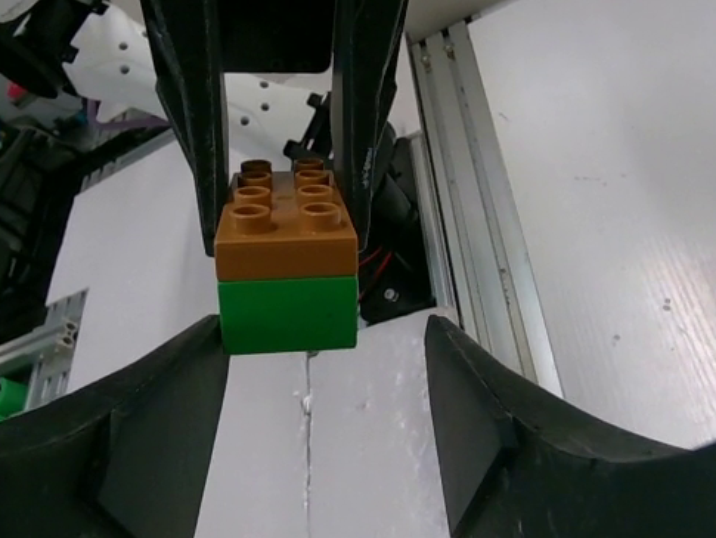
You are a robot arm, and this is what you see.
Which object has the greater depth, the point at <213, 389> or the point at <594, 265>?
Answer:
point at <594, 265>
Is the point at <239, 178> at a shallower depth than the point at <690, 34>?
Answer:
Yes.
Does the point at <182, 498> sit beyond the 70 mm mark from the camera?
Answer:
Yes.
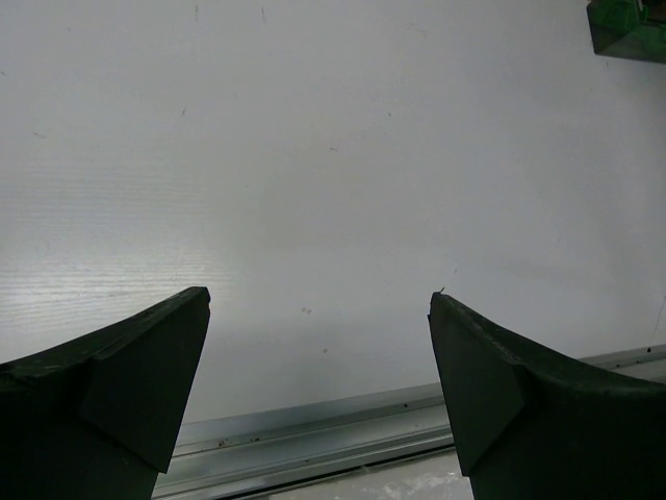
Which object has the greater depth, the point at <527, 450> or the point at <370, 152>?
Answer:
point at <370, 152>
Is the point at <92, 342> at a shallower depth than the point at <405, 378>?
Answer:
Yes.
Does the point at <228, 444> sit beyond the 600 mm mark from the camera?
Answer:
No.
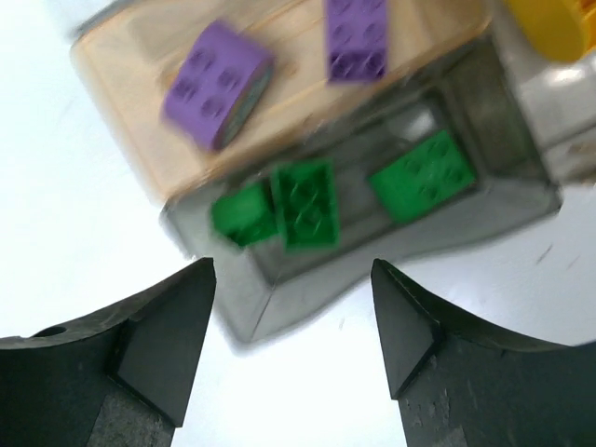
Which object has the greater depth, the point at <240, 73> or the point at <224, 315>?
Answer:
point at <224, 315>
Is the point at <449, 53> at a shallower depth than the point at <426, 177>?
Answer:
Yes.
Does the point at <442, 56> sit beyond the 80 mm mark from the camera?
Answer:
Yes.
